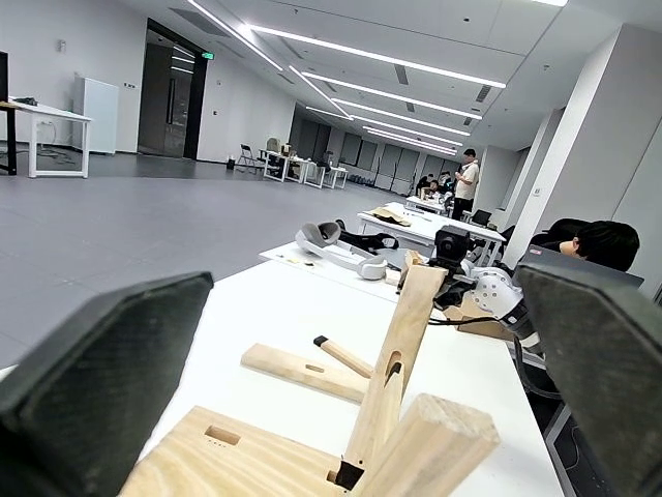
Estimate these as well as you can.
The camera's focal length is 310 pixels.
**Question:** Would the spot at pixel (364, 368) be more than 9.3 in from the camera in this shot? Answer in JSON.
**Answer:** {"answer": true}

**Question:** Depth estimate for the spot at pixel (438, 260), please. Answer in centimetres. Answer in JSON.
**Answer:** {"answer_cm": 39.8}

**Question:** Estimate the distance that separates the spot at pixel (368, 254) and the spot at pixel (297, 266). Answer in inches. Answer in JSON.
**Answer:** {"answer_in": 10.9}

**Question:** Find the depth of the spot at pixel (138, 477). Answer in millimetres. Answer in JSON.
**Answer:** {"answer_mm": 255}

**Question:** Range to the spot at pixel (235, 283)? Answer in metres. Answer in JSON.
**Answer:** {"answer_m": 0.732}

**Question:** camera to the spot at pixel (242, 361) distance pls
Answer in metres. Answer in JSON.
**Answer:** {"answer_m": 0.478}

